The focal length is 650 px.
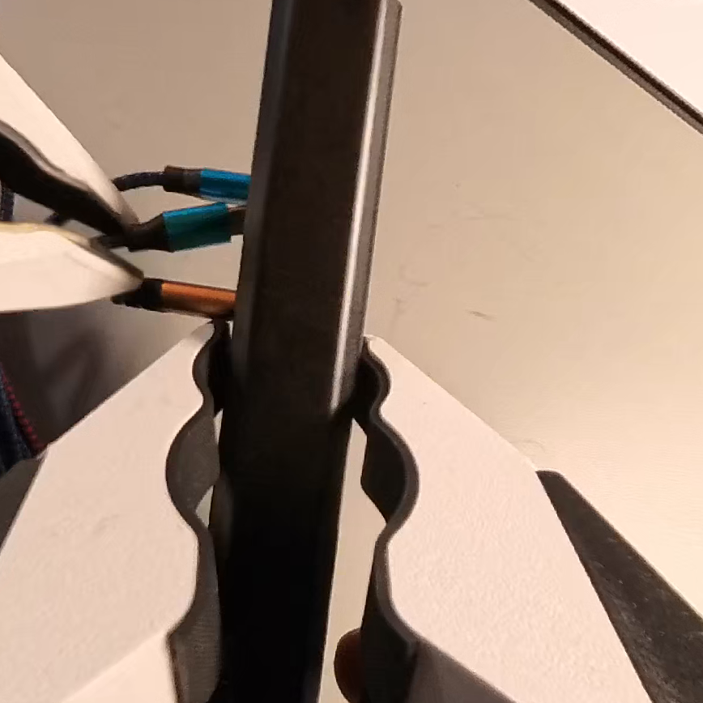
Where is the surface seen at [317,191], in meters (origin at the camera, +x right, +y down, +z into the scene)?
(-0.007, -0.028, 0.118)

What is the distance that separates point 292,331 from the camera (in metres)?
0.116

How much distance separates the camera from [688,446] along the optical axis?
9.24 inches

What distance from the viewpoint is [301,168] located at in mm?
118

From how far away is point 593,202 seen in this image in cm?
27.6

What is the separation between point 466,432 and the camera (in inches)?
4.14

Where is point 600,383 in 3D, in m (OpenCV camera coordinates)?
(0.086, 0.012, 0.237)

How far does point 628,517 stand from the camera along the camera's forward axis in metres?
0.216

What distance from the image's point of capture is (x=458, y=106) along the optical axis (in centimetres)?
28.1

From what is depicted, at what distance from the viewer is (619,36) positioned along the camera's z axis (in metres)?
0.320

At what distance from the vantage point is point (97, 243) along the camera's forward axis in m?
0.133
